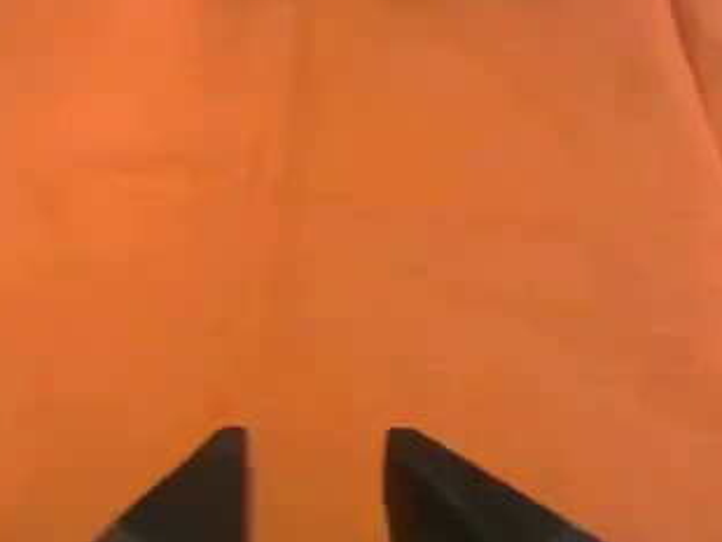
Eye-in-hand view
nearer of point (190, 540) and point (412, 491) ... point (190, 540)
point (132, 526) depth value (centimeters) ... 7.1
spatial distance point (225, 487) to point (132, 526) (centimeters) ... 1.4
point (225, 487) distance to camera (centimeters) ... 8.2
